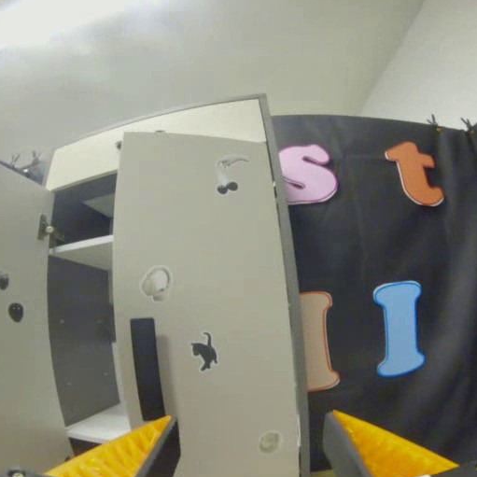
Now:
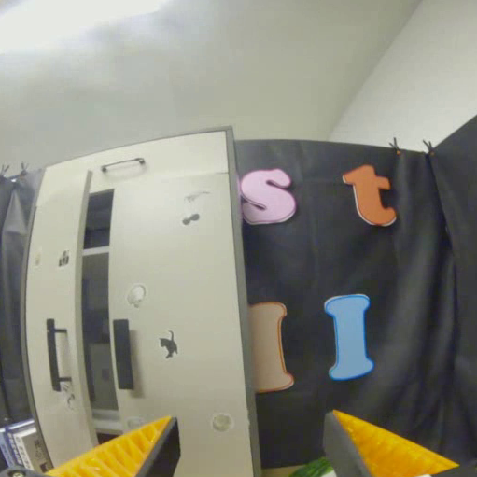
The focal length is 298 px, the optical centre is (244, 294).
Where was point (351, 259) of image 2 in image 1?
[399, 243]
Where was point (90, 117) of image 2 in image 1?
[106, 105]
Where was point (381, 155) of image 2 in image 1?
[420, 132]
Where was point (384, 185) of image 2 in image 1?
[428, 162]
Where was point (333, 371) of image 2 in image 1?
[382, 367]
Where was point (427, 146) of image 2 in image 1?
[465, 123]
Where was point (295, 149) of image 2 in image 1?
[330, 125]
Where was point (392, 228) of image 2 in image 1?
[440, 209]
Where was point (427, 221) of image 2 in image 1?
[474, 202]
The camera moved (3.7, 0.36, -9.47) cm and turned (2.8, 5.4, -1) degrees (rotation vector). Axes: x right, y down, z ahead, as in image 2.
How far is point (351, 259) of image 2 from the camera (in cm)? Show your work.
Same point in image 1: (399, 243)
Lens distortion: too large to triangulate
Depth: about 93.4 cm
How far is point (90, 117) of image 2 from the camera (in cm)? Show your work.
Same point in image 1: (106, 105)
Lens distortion: too large to triangulate
Depth: about 183.0 cm
